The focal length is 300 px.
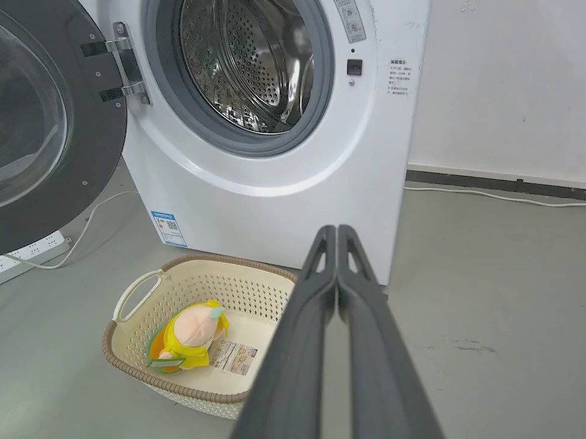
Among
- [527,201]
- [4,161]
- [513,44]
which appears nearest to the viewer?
[4,161]

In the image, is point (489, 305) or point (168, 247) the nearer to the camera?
point (489, 305)

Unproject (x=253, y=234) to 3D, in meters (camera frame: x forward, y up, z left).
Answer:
(0.702, -0.034, 0.087)

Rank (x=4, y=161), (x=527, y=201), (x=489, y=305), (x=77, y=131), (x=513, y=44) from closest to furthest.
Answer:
(x=4, y=161) → (x=77, y=131) → (x=489, y=305) → (x=513, y=44) → (x=527, y=201)

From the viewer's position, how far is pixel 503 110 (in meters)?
0.807

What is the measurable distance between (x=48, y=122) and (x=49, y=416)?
0.498 m

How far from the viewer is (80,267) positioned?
2.823 feet

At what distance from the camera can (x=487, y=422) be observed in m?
0.448

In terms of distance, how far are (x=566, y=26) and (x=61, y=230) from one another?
1539 millimetres

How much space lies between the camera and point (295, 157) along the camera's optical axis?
558 mm

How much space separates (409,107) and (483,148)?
0.653 metres

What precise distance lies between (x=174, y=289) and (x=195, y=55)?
0.469m

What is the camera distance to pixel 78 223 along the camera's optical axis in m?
1.034

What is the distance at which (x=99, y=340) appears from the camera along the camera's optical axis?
0.665 m

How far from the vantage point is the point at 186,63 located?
604mm

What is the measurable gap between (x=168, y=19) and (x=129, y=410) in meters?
0.674

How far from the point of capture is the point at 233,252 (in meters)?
0.768

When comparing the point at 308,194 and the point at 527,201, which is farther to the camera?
the point at 527,201

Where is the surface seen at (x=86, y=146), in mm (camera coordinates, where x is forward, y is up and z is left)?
(548, 125, 350)

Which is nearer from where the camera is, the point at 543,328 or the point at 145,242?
the point at 543,328

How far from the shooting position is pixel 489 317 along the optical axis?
596 mm

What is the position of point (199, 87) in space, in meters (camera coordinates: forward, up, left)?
(0.638, 0.272, 0.190)

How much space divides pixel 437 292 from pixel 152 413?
0.609m
